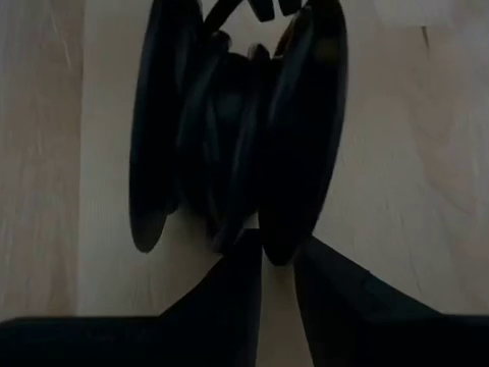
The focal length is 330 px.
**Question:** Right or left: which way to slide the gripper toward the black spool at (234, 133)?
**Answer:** Left.

